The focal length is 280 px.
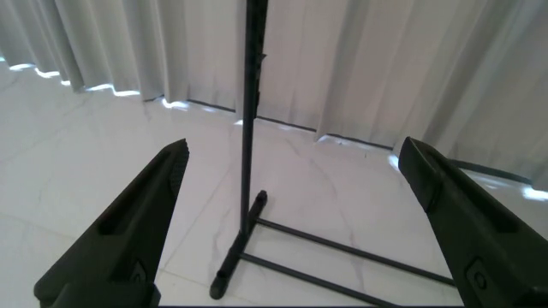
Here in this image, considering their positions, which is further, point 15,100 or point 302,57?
point 15,100

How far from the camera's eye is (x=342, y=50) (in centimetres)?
111.6

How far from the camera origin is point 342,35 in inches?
42.37

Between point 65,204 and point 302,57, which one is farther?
point 302,57

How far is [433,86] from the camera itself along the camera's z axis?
1.090 m

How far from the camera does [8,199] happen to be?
927mm

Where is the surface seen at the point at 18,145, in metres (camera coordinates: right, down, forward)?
(-1.059, -0.039, 1.135)

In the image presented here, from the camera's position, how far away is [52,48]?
4.595ft

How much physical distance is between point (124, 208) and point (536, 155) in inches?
62.82

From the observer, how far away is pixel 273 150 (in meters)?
1.280

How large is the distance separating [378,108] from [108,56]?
135.6 cm

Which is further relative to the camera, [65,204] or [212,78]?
[212,78]

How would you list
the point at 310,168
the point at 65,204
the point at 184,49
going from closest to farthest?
1. the point at 65,204
2. the point at 310,168
3. the point at 184,49

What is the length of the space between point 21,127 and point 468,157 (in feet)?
6.691

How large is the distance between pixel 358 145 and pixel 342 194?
370 mm

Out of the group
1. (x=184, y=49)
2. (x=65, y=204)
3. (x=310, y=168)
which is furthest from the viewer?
(x=184, y=49)

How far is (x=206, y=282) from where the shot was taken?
2.540 feet

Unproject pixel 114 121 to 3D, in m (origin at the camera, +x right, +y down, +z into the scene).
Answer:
(-0.769, -0.161, 1.330)

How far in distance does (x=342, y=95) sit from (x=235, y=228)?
759 millimetres

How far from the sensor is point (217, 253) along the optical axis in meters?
0.847

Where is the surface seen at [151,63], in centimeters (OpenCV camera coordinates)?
(-61.5, -45.6, 138.5)

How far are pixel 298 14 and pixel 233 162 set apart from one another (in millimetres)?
663

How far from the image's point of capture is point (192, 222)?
3.046 feet
